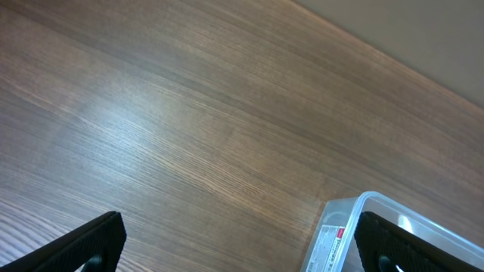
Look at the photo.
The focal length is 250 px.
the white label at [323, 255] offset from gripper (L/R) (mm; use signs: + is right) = 101
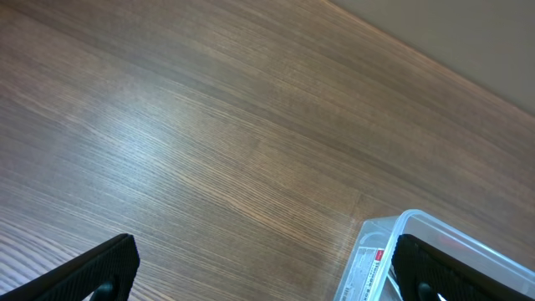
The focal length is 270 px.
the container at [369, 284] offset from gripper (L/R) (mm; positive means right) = 105
